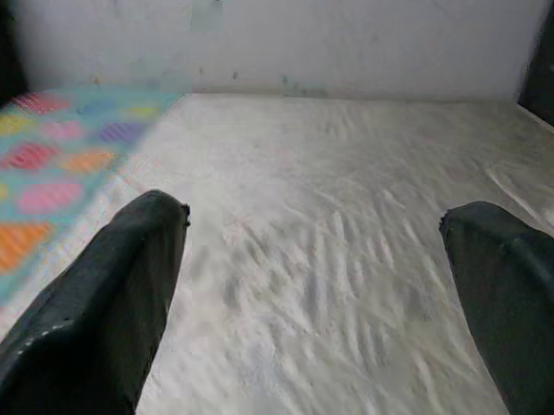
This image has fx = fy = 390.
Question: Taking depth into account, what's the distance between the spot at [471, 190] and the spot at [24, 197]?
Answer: 101 cm

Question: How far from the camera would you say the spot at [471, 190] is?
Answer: 90 cm

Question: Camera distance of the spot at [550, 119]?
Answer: 123 cm

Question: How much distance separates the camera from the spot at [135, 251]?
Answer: 7 cm

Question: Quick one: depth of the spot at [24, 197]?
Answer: 86 cm

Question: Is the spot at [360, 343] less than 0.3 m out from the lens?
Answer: no

